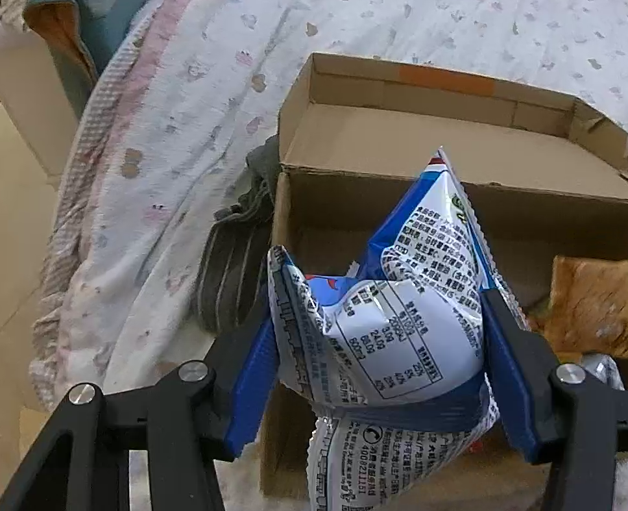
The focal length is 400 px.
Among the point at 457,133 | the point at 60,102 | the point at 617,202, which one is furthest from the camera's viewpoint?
the point at 60,102

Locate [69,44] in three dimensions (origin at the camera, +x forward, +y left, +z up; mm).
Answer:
(311, 262, 196)

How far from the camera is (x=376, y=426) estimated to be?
0.358 feet

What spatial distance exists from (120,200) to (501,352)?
338 mm

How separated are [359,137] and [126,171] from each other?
0.217 meters

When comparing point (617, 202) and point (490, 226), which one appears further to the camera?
point (490, 226)

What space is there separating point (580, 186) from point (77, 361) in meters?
0.423

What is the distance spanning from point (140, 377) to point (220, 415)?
262 mm

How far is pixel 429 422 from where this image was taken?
104 millimetres

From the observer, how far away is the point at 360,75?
349 millimetres

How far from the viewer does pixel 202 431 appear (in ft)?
0.237

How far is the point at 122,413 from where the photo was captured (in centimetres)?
7.6

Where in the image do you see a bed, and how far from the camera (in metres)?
(508, 24), 0.503 metres

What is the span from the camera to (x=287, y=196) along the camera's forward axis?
0.756 ft

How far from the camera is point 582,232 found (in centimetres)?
27.6

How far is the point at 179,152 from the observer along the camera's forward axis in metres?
0.366

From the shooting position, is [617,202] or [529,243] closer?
[617,202]

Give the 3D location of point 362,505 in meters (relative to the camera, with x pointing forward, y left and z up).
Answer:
(0.110, -0.012, -0.081)
